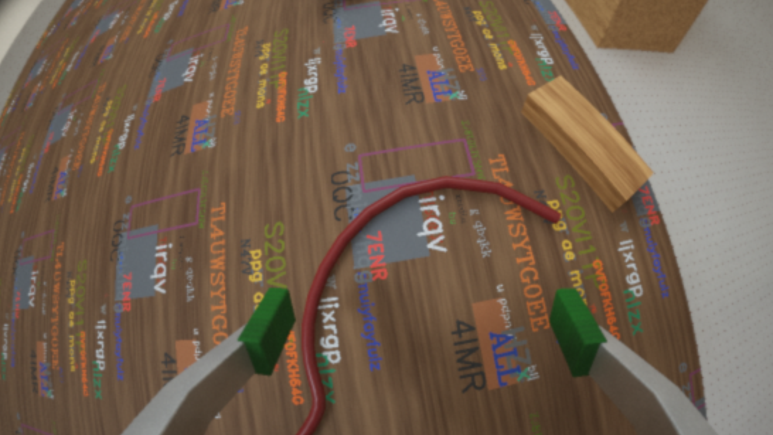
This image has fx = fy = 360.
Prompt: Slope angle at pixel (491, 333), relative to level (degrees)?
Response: 0

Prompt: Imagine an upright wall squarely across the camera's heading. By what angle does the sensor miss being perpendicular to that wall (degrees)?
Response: 21

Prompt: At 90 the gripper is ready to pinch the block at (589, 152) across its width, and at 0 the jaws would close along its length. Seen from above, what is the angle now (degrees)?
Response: 54

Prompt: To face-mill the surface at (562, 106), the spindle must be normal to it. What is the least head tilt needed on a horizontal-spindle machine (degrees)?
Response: 90

